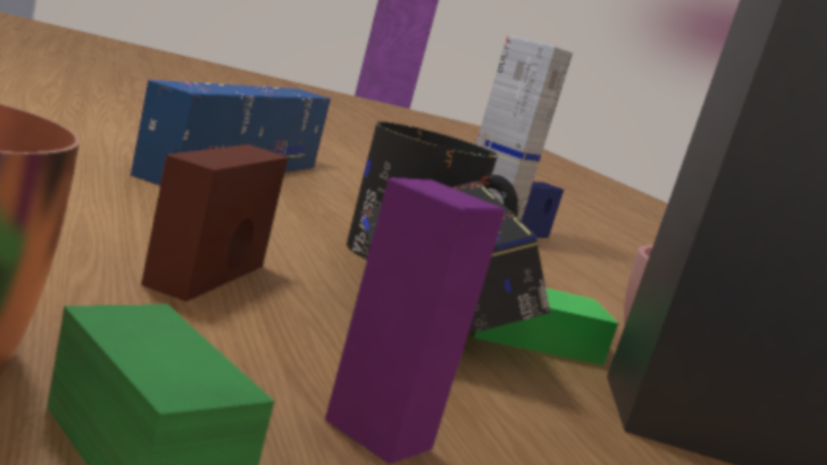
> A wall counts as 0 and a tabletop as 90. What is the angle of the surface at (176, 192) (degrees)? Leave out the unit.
0
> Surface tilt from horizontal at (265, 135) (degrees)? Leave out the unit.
90
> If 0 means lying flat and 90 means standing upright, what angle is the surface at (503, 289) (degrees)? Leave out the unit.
90
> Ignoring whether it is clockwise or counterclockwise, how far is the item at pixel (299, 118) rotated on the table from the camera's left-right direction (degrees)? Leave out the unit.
73
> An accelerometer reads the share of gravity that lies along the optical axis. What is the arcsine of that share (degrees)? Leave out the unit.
12
